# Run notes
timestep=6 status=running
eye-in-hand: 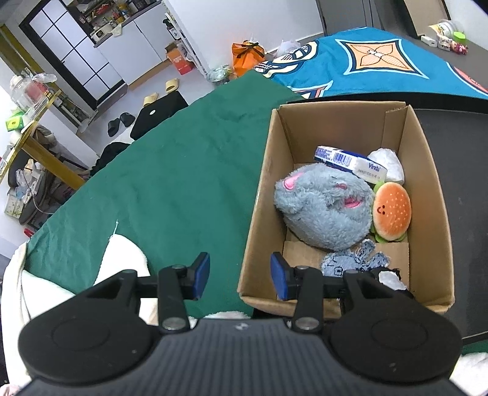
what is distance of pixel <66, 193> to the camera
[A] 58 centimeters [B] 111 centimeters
B
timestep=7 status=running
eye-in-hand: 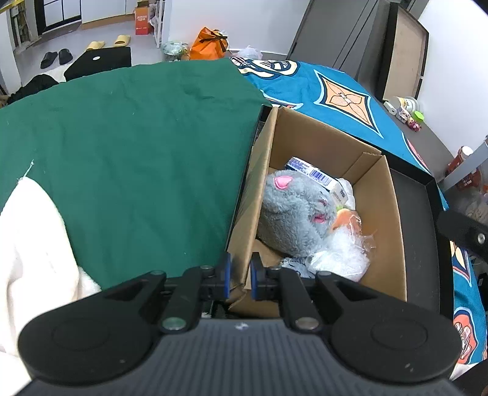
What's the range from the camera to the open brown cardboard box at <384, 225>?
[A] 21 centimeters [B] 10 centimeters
A
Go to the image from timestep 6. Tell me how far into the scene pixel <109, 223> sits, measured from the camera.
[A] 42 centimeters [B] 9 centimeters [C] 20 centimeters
A
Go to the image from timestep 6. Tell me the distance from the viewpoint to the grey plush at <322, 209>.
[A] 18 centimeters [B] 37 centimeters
A
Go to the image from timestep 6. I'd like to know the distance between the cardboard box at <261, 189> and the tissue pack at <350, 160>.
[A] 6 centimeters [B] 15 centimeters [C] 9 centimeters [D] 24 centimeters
C
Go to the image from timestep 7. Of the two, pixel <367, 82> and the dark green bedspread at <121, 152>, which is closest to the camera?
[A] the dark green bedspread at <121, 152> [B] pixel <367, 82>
A
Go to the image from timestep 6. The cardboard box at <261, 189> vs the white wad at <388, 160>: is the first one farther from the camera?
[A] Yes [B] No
B
